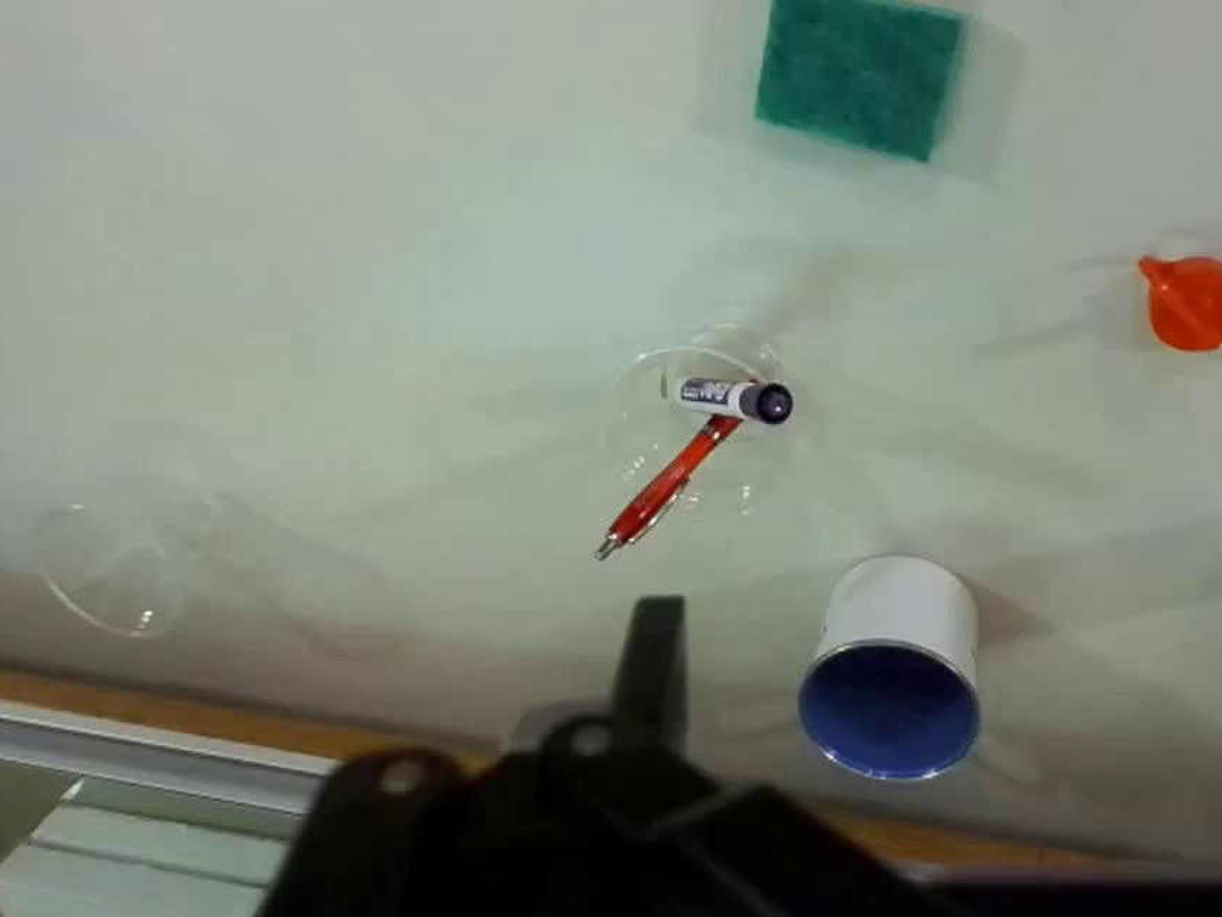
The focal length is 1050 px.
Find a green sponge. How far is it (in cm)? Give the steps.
Position in the image: (858, 62)
Opposite edges: (765, 52), (948, 88)
Size in the image = sqrt((948 - 765)^2 + (88 - 52)^2) = 187 px
Physical size ≈ 8.3 cm
Depth = focal length * physical size / size in the image = 1050 * 8.3 / 187 = 46.6 cm
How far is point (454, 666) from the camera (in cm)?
70.9
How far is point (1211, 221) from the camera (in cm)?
47.5
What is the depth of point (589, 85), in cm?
49.5
